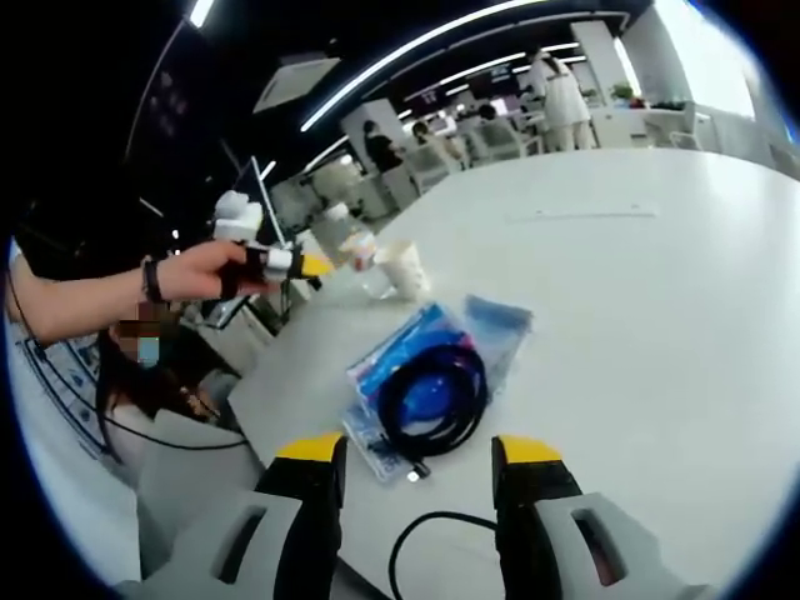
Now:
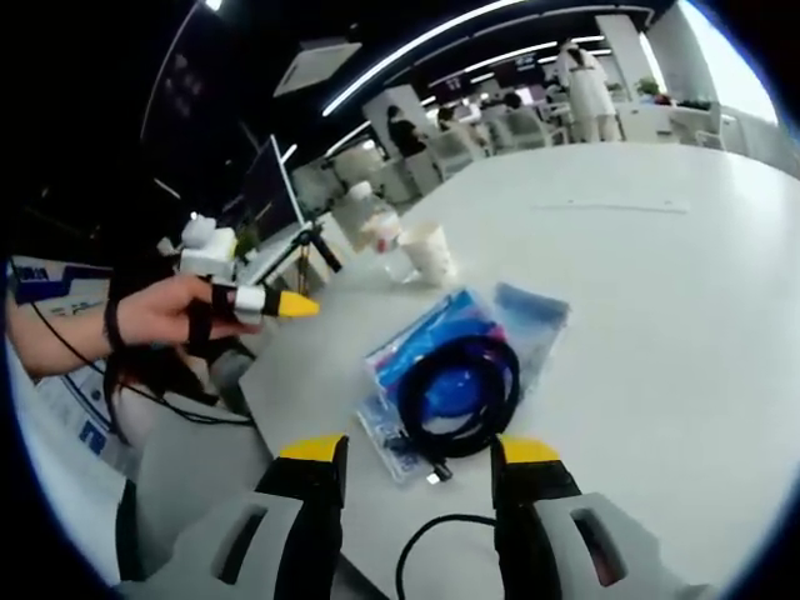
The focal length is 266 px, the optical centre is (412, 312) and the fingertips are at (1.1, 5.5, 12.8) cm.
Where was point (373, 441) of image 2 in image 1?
[357, 445]
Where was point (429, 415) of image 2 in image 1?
[407, 419]
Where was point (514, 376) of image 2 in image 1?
[482, 380]
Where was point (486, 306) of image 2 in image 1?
[456, 318]
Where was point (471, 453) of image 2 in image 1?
[446, 451]
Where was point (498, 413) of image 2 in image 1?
[469, 414]
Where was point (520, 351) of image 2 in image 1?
[487, 357]
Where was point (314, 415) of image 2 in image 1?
[301, 424]
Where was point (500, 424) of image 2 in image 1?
[471, 424]
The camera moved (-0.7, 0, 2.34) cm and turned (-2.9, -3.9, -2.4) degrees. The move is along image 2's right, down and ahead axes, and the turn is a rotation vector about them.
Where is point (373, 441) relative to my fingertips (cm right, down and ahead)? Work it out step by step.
Same point in image 1: (357, 445)
Lens distortion: too large to triangulate
Depth by eye: about 21.1 cm
Right of the camera: about -3.4 cm
Down from the camera: about 11.3 cm
Offset = (right, down, depth) - fingertips = (-3.4, 11.3, 21.1) - (1.1, 5.5, 12.8) = (-4.5, 5.8, 8.3) cm
If I closed now, would that point be between the fingertips? no
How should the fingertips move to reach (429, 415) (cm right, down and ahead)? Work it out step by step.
Same point in image 1: (407, 419)
Lens distortion: too large to triangulate
Depth by eye: about 22.1 cm
Right of the camera: about 1.5 cm
Down from the camera: about 9.0 cm
Offset = (right, down, depth) - fingertips = (1.5, 9.0, 22.1) - (1.1, 5.5, 12.8) = (0.4, 3.5, 9.3) cm
If I closed now, would that point be between the fingertips? no
